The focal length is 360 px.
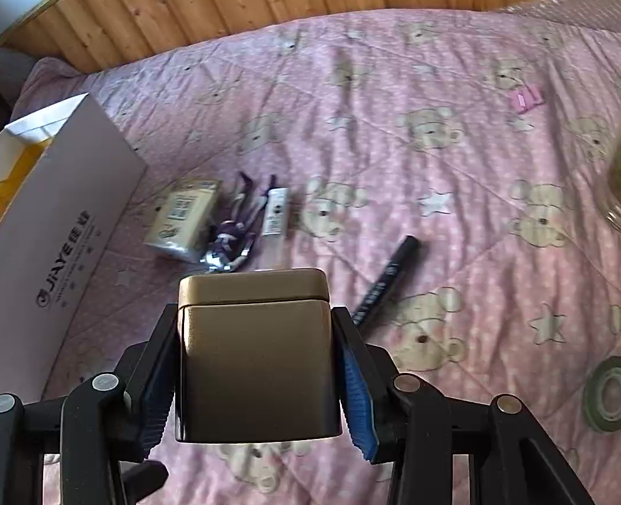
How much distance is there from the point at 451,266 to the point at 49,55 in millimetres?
954

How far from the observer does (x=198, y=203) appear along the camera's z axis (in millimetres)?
294

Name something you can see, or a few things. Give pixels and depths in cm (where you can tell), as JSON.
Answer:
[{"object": "gold square tin", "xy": [256, 339], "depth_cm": 9.9}, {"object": "pink clip", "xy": [528, 100], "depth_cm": 28.9}, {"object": "little white bottle", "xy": [277, 214], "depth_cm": 29.0}, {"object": "small cream box", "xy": [183, 220], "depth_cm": 28.9}, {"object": "green tape roll", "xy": [613, 392]}, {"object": "black pen", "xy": [385, 287], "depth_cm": 23.1}]

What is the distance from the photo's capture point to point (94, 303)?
300 millimetres

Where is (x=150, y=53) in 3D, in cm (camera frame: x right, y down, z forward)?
(-31.1, -39.9, 58.8)

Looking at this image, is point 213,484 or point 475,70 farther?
point 475,70

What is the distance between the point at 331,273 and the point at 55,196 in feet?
0.835

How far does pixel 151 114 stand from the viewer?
17.78 inches

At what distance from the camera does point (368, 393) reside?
3.15 inches

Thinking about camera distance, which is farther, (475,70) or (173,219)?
(475,70)

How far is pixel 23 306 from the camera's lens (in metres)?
0.237

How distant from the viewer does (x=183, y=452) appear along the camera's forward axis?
21.3 centimetres

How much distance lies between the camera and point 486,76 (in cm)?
31.9

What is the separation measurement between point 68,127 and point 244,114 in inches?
7.74

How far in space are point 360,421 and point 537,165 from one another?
272mm

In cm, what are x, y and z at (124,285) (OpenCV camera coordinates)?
(-17.1, 3.4, 30.2)

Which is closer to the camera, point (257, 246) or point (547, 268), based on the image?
point (547, 268)

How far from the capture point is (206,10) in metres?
0.487
